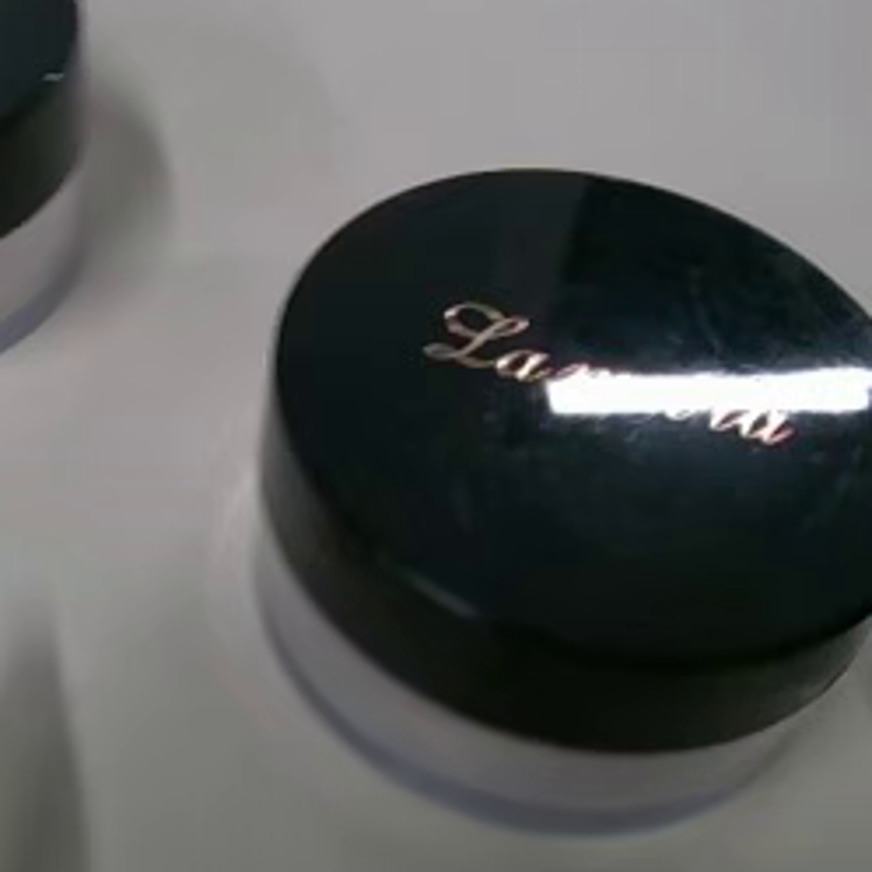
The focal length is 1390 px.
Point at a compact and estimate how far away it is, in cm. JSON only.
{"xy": [600, 464], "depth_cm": 10.3}
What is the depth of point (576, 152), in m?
0.172
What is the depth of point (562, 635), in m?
0.094
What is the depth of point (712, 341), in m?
0.111
